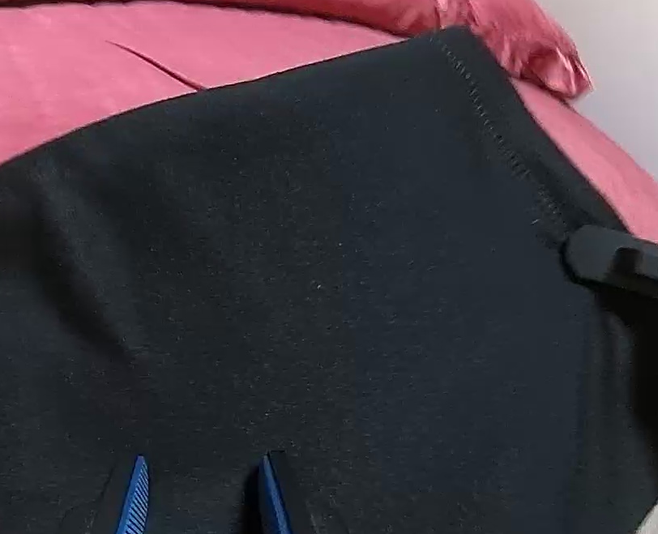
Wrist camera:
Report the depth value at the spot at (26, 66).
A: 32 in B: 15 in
B

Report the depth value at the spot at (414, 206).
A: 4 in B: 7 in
B

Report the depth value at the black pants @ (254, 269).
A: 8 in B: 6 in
B

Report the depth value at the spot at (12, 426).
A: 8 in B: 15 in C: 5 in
C

